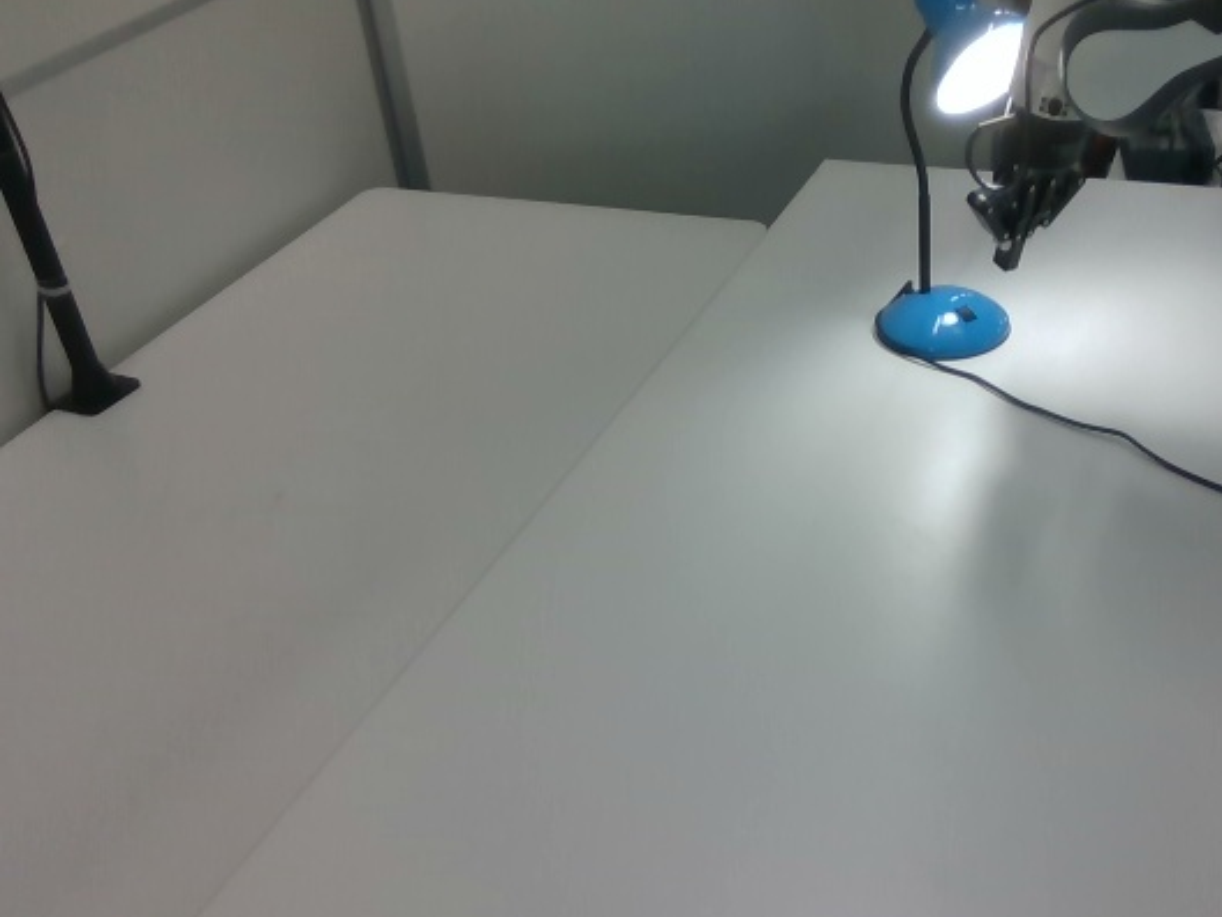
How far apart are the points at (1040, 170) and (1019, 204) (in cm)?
5.3
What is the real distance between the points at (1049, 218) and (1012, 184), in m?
0.084
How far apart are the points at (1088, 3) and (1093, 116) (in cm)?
11.6
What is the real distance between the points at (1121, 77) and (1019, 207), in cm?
26.0
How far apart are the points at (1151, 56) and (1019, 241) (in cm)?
31.9
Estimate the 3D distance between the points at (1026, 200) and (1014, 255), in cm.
7.4
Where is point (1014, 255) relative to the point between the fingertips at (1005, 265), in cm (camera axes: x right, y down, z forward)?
0.5, -0.5, -2.1
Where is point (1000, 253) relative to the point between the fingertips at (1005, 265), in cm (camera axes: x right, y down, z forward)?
-0.8, -0.7, -2.1
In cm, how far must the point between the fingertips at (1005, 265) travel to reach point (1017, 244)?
3.6
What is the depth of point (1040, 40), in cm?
118.4
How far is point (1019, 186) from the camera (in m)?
1.291
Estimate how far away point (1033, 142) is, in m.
1.245
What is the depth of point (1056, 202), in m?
1.343
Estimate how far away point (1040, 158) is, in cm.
125.4
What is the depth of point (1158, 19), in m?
1.033
